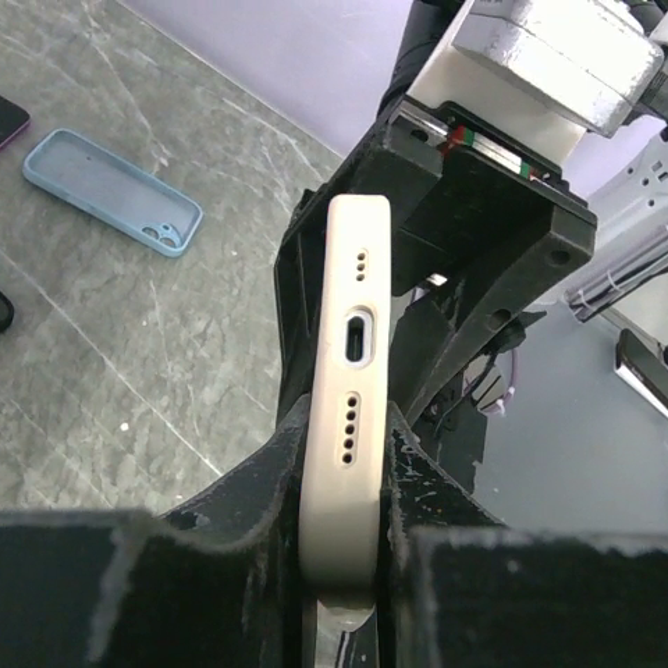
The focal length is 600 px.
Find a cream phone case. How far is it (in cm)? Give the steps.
Location: (348, 400)
Edge pixels: (311, 398), (385, 403)
Size in pixels = √((385 - 311)² + (403 - 398)²) = 74 px
Real size ≈ 1.2 cm
Distance = focal length · real size / size in pixels = 600 · 1.2 / 74 = 9.7 cm
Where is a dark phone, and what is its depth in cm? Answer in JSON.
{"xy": [643, 372], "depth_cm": 95.3}
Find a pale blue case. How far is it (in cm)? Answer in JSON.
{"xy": [70, 166], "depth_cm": 55.1}
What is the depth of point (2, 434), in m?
0.413
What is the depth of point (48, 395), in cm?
44.3
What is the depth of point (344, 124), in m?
0.837
